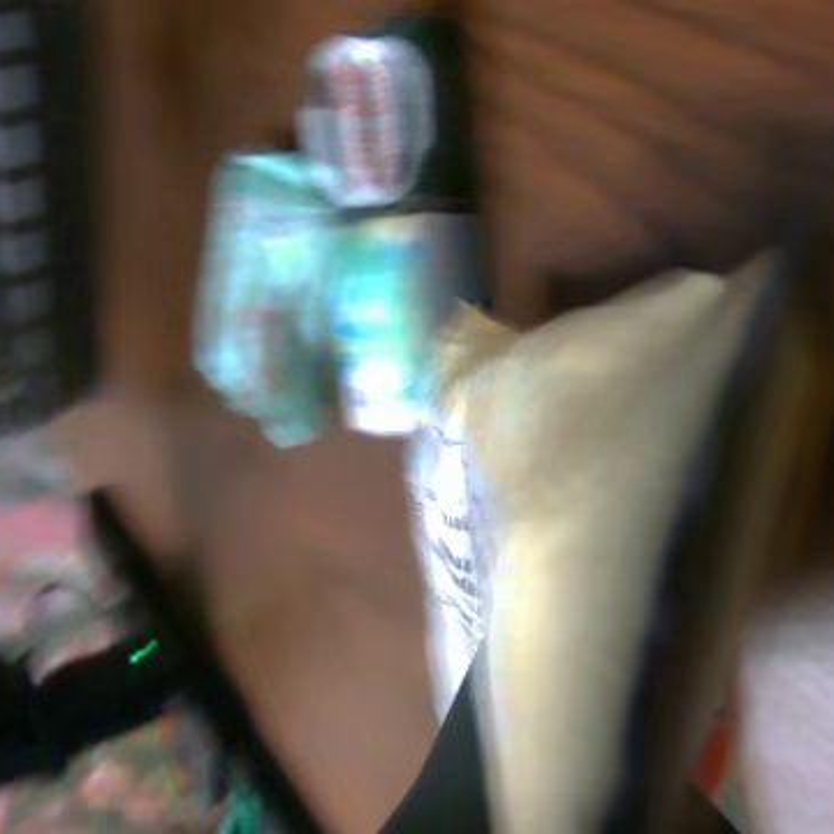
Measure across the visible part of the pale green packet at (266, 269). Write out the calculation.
Physical size ≈ 11.9 cm
Edges: (262, 426), (270, 153)
Size in the image = √((270 - 262)² + (426 - 153)²) = 273 px
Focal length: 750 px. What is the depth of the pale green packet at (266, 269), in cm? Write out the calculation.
Distance = focal length · physical size / size in the image = 750 · 11.9 / 273 = 32.7 cm
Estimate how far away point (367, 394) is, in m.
0.264
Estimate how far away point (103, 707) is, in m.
0.488
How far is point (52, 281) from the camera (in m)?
0.546
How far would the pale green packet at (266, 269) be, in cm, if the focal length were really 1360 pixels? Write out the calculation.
Distance = focal length · physical size / size in the image = 1360 · 11.9 / 273 = 59.3 cm
